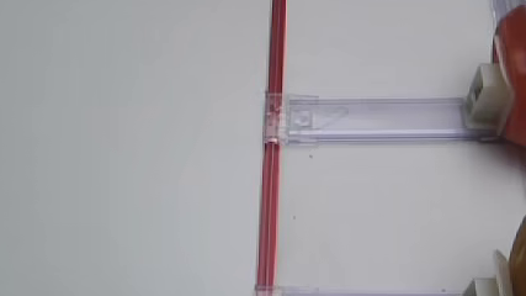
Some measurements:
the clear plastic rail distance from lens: 0.409 m.
